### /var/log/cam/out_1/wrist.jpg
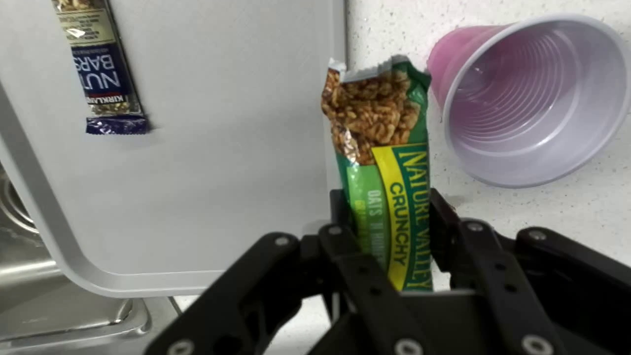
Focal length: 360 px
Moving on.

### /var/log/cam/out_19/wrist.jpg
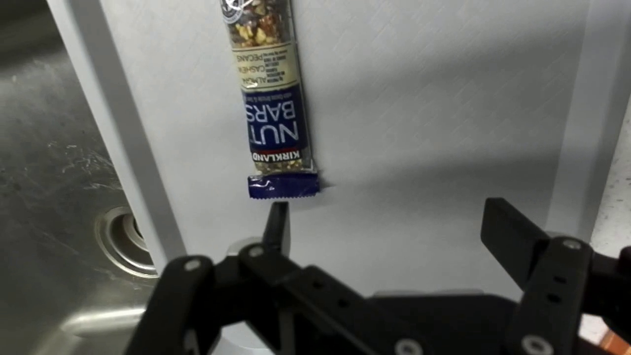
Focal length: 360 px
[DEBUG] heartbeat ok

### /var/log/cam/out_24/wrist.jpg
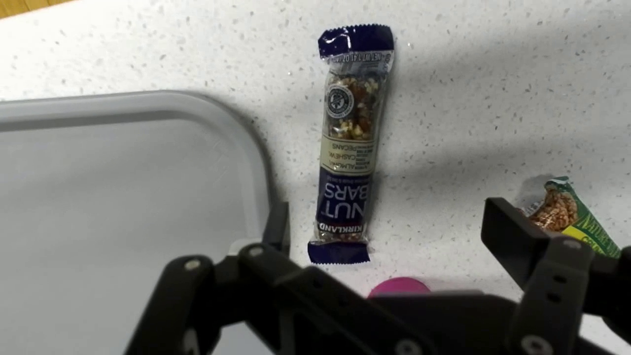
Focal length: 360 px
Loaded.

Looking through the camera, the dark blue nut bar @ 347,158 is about 22.7 centimeters away.
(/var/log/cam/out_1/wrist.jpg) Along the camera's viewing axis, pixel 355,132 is 14.2 centimeters out.
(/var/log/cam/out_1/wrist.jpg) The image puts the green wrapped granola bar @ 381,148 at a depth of 14.2 centimeters.
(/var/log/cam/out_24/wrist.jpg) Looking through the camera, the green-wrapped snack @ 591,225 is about 24.8 centimeters away.
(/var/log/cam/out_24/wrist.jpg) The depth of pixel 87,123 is 22.7 centimeters.
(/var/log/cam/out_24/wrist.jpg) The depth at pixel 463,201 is 26.5 centimeters.
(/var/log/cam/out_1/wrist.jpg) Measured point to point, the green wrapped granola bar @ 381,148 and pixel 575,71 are 14.7 centimeters apart.
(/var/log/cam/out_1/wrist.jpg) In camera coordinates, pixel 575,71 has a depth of 20.7 centimeters.
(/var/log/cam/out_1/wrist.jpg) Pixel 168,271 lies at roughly 39.4 centimeters from the camera.
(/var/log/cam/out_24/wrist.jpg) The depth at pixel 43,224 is 25.1 centimeters.
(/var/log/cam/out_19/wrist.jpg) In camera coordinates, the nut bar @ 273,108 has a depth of 20.6 centimeters.
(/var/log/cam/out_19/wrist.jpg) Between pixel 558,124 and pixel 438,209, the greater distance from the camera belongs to pixel 438,209.
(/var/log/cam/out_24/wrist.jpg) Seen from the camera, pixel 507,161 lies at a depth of 25.4 centimeters.
